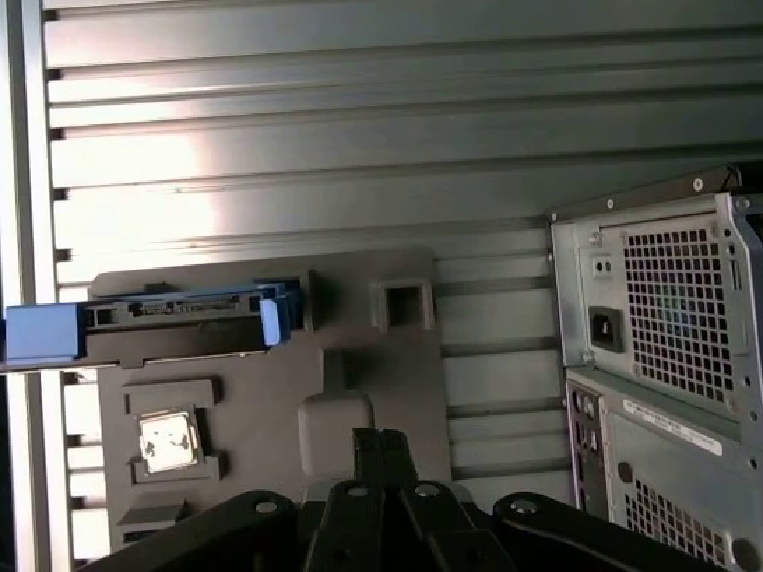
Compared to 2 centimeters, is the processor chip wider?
Yes
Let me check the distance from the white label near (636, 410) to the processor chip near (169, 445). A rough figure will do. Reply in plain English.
Around 26 centimeters.
